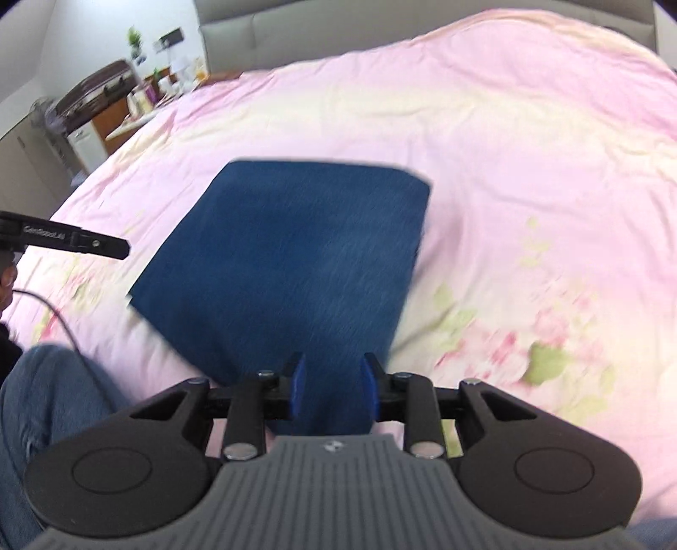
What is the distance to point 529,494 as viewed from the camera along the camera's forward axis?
4.0cm

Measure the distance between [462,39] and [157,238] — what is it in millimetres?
854

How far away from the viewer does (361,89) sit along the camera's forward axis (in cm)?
57.7

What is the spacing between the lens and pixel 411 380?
0.310ft

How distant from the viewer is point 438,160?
38.4 cm

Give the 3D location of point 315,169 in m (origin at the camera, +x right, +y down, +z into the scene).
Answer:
(-0.024, -0.128, 0.335)

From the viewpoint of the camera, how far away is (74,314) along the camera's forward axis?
355mm

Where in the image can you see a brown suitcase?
[97,88]

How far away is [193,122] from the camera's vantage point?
718 mm

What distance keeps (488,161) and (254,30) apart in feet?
3.833

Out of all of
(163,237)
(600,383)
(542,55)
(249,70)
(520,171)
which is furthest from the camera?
(249,70)

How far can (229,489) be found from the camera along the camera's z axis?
44mm

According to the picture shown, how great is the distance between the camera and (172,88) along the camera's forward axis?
1329 millimetres

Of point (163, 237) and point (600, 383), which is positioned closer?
point (600, 383)

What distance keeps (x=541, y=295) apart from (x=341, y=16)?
1.137 meters

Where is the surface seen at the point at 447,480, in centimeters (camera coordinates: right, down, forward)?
(2.0, 3.5, 4.6)

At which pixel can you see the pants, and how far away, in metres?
(295, 253), 0.269 metres

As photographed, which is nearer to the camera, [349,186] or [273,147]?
[349,186]

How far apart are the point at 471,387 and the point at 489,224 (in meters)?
0.269
